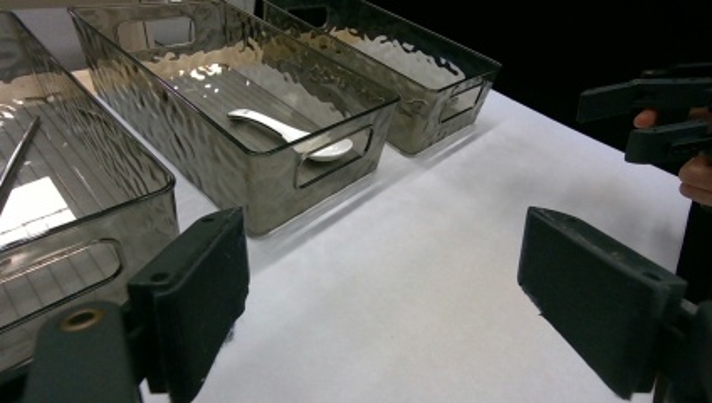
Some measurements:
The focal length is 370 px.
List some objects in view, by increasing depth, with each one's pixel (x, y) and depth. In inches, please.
- transparent gray plastic bin: [88, 207]; 9.9 in
- dark metal utensil: [10, 168]; 10.4 in
- white spoon: [333, 151]; 12.7 in
- transparent gray plastic bin: [173, 71]; 16.1 in
- transparent gray plastic bin: [442, 84]; 18.8 in

